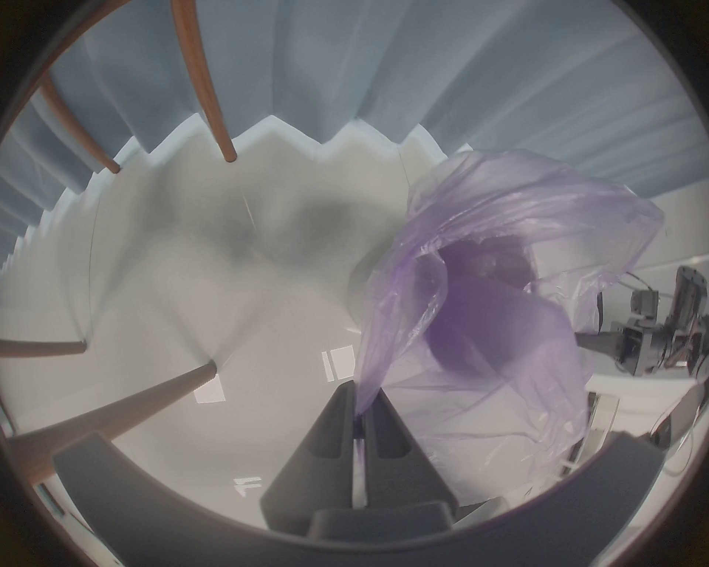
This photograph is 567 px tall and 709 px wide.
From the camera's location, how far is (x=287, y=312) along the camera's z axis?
32.4 centimetres

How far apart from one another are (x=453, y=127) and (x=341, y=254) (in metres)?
0.441

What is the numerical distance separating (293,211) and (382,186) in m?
0.214

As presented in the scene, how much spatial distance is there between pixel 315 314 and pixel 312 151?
357 mm

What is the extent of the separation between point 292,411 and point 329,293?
23.0 cm

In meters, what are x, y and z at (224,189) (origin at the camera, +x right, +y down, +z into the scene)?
(-0.259, -0.186, 0.309)

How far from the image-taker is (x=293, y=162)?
14.04 inches

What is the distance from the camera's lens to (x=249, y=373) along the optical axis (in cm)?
28.7

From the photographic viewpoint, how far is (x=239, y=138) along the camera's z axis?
323 millimetres

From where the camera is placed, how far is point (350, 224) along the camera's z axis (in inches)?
14.97

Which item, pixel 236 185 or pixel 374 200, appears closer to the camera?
pixel 236 185

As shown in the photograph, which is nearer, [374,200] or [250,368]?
[250,368]

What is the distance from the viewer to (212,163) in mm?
304

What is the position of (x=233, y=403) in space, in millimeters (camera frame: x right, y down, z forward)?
(-215, 211, 268)

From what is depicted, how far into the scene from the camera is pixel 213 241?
29.7 centimetres

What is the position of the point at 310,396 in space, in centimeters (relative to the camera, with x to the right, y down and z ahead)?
(-8.1, 20.3, 31.1)

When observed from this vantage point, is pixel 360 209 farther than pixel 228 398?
Yes

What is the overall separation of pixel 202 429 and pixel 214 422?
0.033m

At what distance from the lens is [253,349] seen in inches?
11.65

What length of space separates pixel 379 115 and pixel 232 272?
1.493ft

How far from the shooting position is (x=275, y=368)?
30.2 cm
